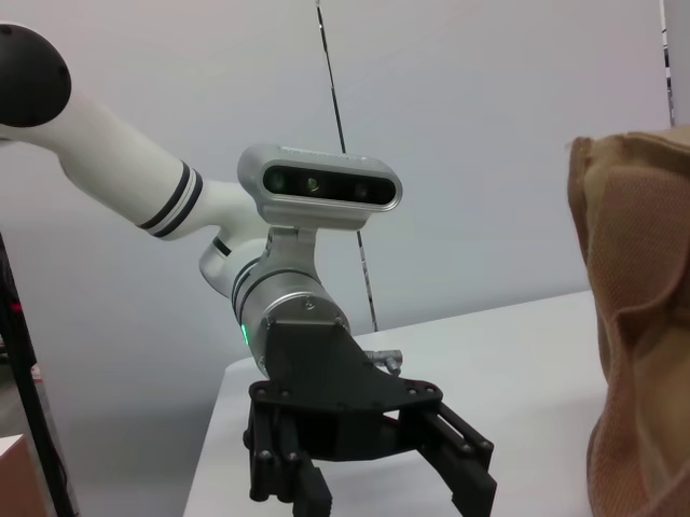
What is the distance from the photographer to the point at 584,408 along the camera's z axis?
1.823ft

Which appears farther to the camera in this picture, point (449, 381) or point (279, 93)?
point (279, 93)

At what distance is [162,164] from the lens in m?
0.509

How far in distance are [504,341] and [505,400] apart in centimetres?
14.9

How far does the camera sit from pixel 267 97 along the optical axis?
782 mm

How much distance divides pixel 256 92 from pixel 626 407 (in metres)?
0.609

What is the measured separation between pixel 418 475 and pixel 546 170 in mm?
474

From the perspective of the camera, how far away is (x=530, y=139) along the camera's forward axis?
32.36 inches

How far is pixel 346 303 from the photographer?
0.844 m

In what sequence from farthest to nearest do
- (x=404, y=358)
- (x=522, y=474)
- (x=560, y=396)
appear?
(x=404, y=358), (x=560, y=396), (x=522, y=474)

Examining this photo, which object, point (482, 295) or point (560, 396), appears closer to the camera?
point (560, 396)

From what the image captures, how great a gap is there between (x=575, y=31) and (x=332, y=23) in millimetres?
295

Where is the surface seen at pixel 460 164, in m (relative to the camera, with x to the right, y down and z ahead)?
(0.136, -0.121, 0.820)

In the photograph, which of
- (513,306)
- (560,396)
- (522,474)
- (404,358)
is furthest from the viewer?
(513,306)

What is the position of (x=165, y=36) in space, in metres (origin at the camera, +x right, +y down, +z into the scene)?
(-0.215, -0.259, 0.759)

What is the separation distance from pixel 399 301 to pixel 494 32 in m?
0.350

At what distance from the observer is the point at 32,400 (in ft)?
5.268

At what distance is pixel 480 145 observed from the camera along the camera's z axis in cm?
81.8

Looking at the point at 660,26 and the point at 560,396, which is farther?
the point at 660,26

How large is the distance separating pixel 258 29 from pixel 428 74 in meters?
0.209

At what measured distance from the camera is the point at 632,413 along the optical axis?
28.2 cm

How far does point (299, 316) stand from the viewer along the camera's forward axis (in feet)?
1.328

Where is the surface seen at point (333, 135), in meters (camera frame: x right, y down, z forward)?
(-0.023, -0.153, 0.798)
